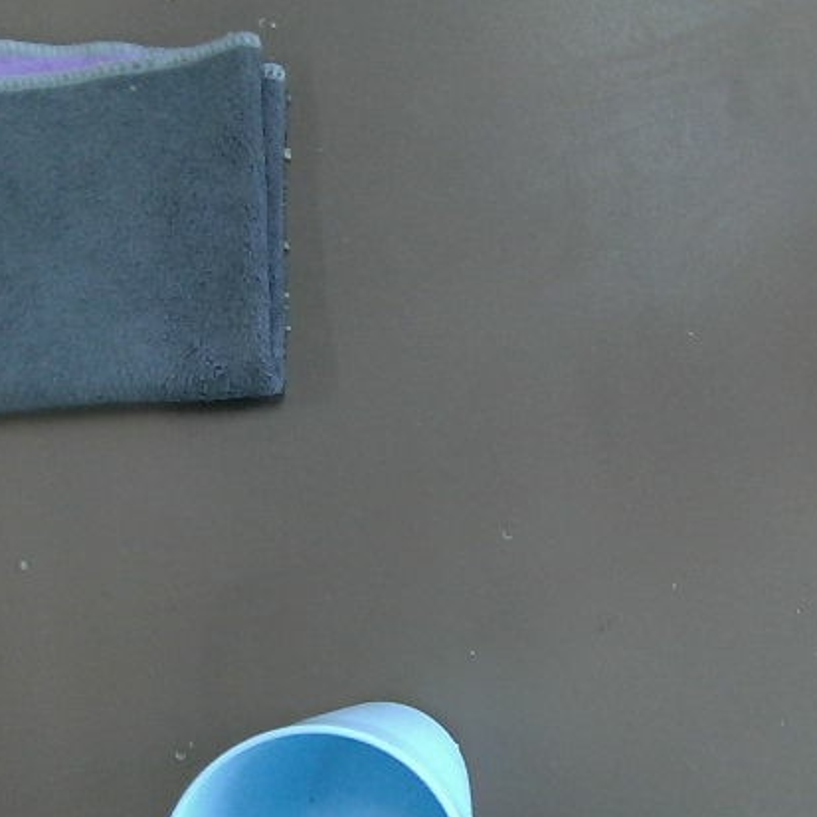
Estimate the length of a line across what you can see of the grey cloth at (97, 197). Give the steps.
Actual span ≈ 12.9 cm
Endpoints: (87, 45), (111, 402)
Apparent span = sqrt((111 - 87)^2 + (402 - 45)^2) = 358 px
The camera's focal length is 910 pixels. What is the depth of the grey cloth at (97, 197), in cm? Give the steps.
Distance = focal length * actual span / apparent span = 910 * 12.9 / 358 = 32.8 cm
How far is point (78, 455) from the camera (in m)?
0.32
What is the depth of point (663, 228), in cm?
31.3
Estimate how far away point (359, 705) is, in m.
0.30
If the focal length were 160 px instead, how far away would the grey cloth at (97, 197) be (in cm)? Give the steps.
Distance = focal length * actual span / apparent span = 160 * 12.9 / 358 = 5.8 cm
